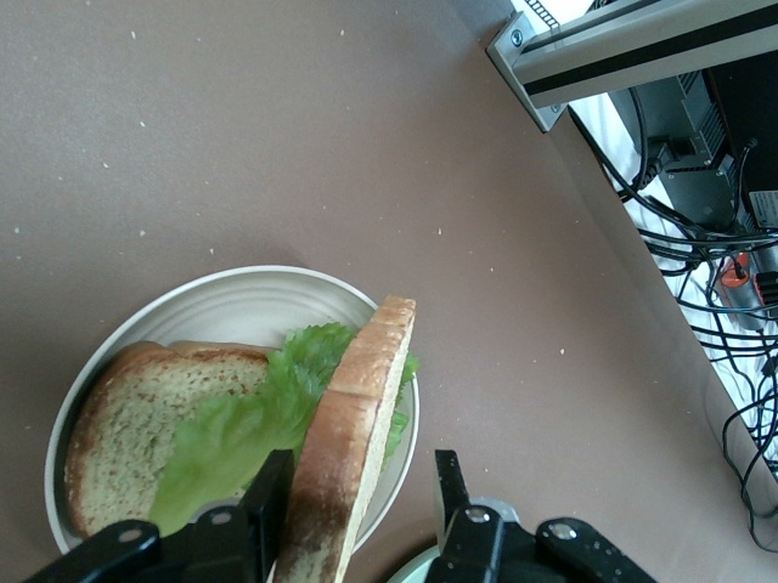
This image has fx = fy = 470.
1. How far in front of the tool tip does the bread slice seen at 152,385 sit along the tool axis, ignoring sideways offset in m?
0.053 metres
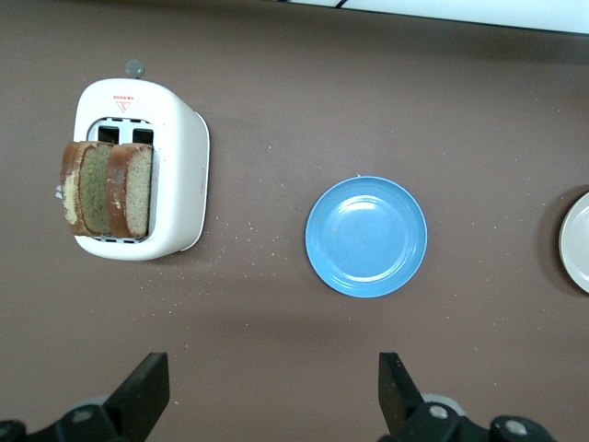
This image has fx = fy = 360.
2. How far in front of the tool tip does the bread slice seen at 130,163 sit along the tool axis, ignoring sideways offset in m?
0.208 metres
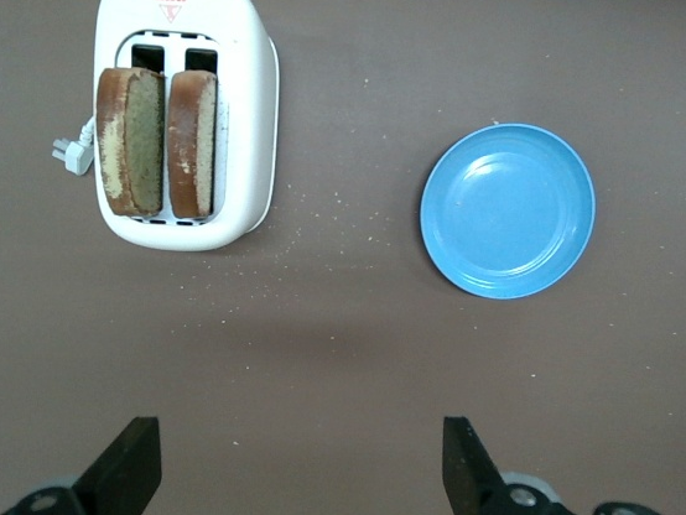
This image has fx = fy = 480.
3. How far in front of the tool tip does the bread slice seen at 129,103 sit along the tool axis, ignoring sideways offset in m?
0.161 metres
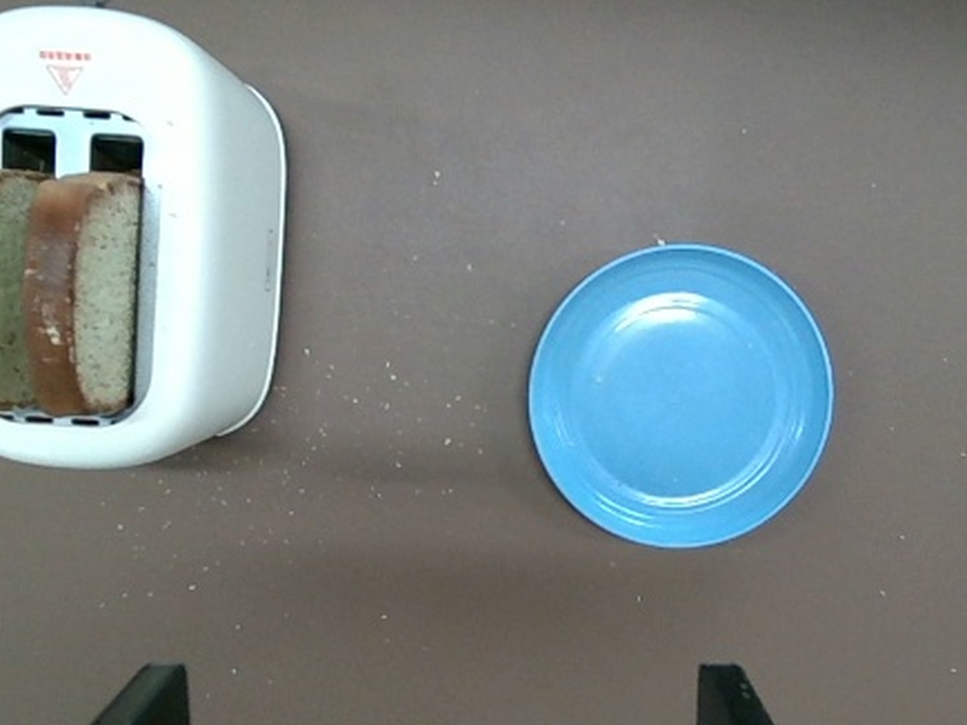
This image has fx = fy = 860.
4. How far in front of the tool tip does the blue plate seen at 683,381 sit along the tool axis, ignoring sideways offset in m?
0.414 metres
